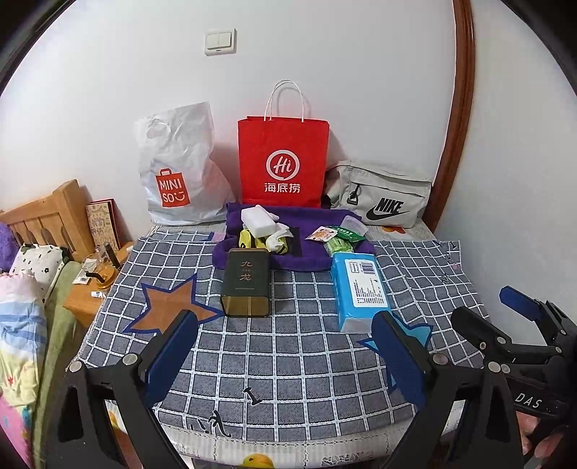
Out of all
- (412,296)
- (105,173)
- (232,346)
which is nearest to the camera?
(232,346)

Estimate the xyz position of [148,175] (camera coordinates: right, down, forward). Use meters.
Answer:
(-0.351, -0.194, 0.471)

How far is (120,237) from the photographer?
787 millimetres

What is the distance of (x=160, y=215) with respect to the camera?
1.808 feet

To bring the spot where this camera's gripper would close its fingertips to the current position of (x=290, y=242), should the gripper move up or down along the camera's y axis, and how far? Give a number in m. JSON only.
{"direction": "up", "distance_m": 0.055}

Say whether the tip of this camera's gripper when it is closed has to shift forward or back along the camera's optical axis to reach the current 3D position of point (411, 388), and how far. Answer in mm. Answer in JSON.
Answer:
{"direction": "back", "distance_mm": 67}

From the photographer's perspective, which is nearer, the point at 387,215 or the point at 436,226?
the point at 387,215

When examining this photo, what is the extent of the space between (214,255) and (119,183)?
57.0 centimetres

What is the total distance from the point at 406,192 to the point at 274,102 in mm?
472

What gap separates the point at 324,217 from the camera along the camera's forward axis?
616mm

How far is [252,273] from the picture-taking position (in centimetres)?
37.8

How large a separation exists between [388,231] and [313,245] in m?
0.27

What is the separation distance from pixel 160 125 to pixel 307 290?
1.576ft

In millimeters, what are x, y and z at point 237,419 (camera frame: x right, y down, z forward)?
(-65, 233, 237)

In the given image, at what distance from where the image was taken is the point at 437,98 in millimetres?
489

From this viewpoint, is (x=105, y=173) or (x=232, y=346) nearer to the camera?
(x=232, y=346)

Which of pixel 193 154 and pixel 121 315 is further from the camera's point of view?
pixel 193 154

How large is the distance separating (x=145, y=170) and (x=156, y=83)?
30.5 centimetres

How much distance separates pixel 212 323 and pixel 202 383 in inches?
4.44

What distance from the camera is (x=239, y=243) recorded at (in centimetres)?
49.3

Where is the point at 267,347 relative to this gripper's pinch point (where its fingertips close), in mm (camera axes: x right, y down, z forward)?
(-29, 123, 205)

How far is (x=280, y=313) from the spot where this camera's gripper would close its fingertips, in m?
0.27

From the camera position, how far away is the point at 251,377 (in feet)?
0.96

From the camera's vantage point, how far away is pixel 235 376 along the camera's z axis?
0.29 metres

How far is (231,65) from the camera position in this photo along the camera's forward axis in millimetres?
450

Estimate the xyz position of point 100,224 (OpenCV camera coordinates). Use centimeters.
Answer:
(-75.7, -10.8, 67.6)

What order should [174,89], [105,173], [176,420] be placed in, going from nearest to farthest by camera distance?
[176,420] < [174,89] < [105,173]
